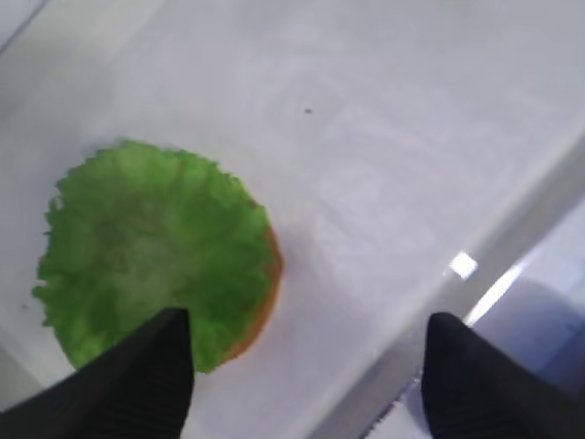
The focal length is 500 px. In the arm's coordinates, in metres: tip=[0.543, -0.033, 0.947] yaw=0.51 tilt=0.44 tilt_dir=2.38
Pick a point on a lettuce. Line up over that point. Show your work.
Lettuce: pixel (154, 230)
Spot straight below the gripper: (347, 294)
Gap right in the picture ≈ -0.090 m
Gap up in the picture ≈ 0.031 m
Picture right, in the arm's axes = (cos(yaw), sin(yaw)) = (cos(0.51), sin(0.51)) = (0.873, 0.488)
Picture up, in the arm's axes = (-sin(yaw), cos(yaw)) = (-0.488, 0.873)
Move = gap right × picture right + gap up × picture up = -0.090 × (0.873, 0.488) + 0.031 × (-0.488, 0.873) = (-0.094, -0.017) m
New position = tip + move = (0.543, -0.033) + (-0.094, -0.017) = (0.449, -0.050) m
Length of the move = √((-0.094)² + (-0.017)²) = 0.096 m
Lined up before moving (within 0.02 m)? 0.096 ≥ 0.02, so no
